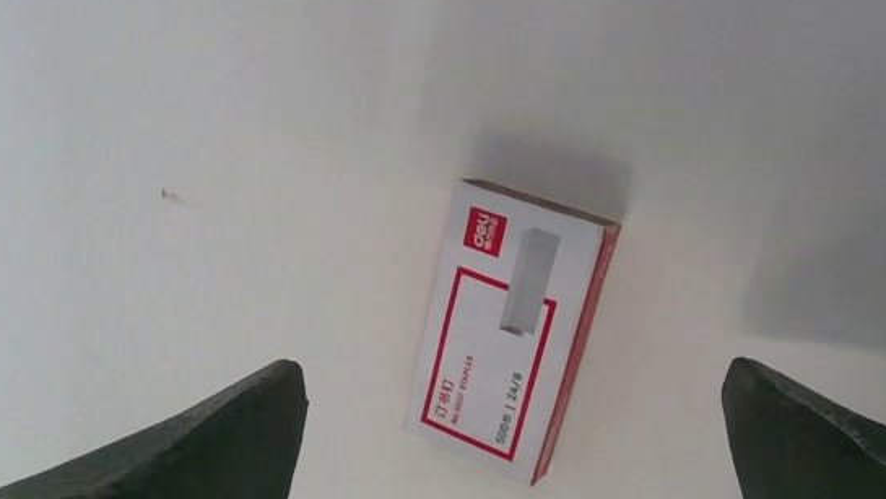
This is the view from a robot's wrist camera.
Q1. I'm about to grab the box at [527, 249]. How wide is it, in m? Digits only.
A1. 0.040

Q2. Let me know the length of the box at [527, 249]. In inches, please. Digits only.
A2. 2.7

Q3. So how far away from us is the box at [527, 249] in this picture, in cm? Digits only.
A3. 16.3

